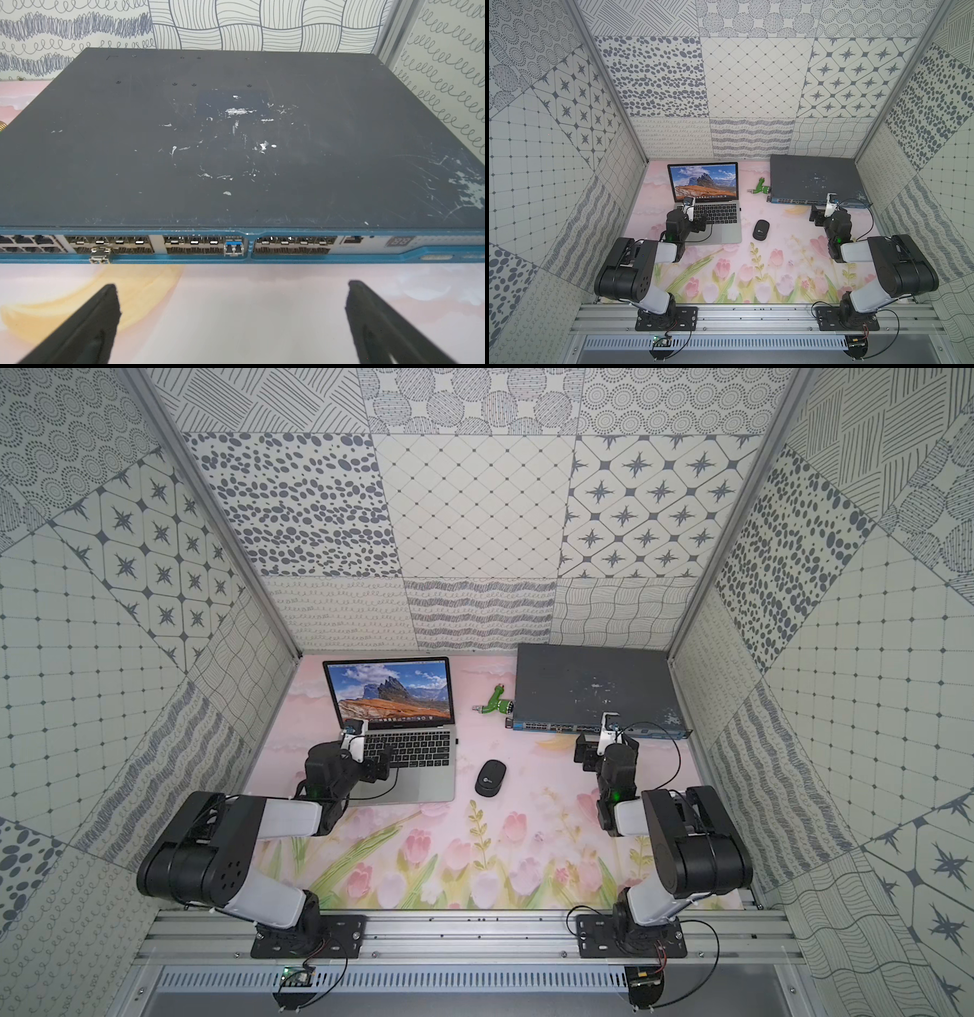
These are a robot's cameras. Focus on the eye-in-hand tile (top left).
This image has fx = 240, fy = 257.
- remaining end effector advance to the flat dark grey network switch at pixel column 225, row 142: 6 inches.
